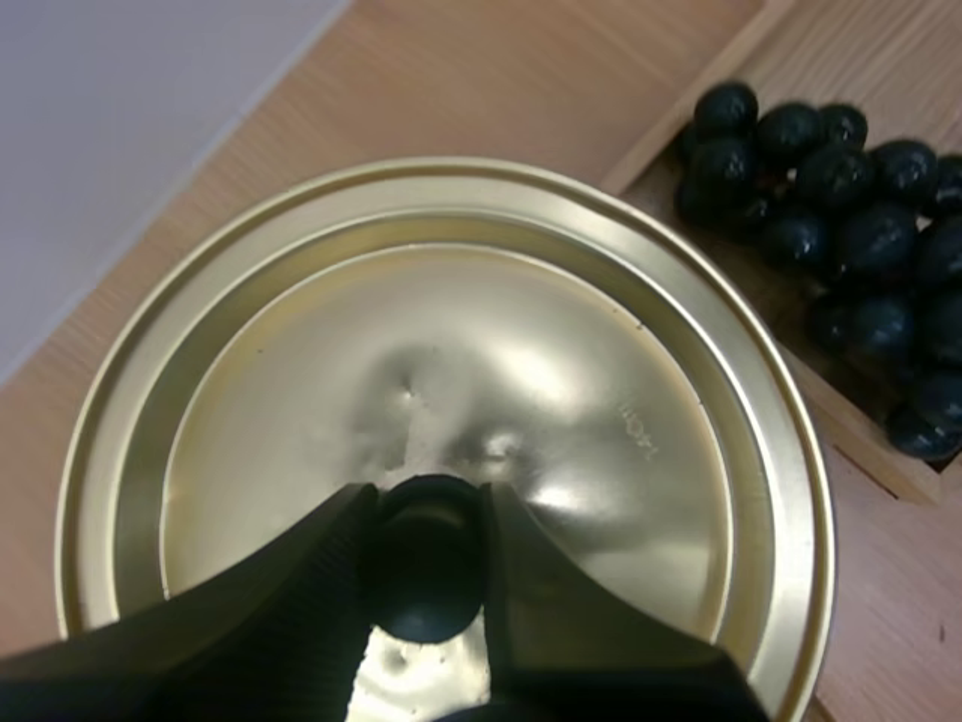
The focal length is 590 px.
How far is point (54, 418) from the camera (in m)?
0.258
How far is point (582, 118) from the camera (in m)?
0.247
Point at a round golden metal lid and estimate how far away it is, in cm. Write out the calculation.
Pixel: (478, 322)
Edge pixels: (99, 375), (821, 462)
Size in the image = √((821 - 99)² + (462 - 375)²) = 727 px
Real size ≈ 16.8 cm
Depth = focal length × real size / size in the image = 590 × 16.8 / 727 = 13.6 cm
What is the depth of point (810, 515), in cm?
13.1
